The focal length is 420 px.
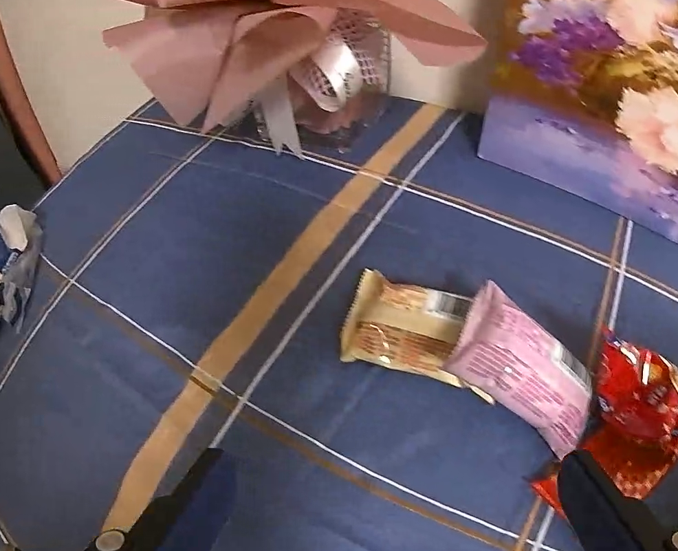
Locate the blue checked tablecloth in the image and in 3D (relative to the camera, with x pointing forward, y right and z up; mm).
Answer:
[273,347], at (280, -45, -47)

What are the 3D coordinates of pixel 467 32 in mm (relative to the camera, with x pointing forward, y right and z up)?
(244, 80, 170)

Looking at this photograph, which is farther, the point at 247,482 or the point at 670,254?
the point at 670,254

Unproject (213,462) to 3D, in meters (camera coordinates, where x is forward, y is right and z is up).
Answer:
(0.093, -0.032, -0.044)

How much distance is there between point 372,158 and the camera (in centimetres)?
39.4

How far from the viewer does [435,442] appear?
0.226 meters

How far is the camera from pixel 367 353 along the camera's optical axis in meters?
0.249

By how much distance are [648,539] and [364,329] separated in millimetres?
202

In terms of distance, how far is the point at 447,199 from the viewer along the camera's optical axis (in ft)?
1.142

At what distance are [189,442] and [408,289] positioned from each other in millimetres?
171

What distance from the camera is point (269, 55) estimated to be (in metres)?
0.268

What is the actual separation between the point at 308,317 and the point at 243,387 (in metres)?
0.066

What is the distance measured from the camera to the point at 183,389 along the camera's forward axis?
26.9 centimetres

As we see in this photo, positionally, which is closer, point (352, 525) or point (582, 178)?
point (352, 525)

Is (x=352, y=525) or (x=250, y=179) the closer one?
(x=352, y=525)

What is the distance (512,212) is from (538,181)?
0.055 meters

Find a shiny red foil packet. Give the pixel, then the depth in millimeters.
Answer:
(637, 408), 176 millimeters

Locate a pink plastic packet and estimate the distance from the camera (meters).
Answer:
(524,377), 0.197 meters

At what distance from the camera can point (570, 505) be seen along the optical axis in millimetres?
81

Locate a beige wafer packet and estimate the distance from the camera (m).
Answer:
(397, 333), 0.242 m

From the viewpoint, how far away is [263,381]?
0.265 metres
